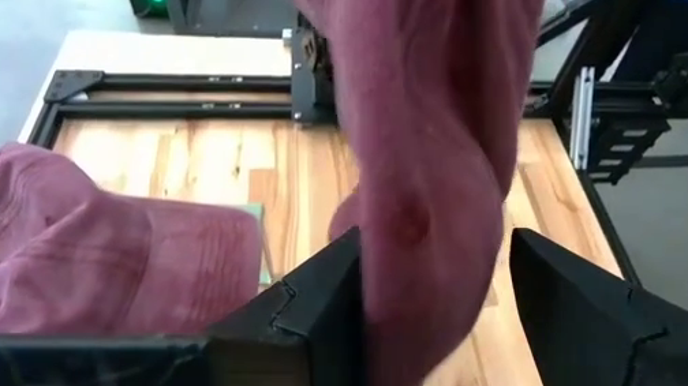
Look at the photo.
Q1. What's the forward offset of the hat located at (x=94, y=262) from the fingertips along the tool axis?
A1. about 142 millimetres

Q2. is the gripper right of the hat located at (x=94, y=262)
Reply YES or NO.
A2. YES

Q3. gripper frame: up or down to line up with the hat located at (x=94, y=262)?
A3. down

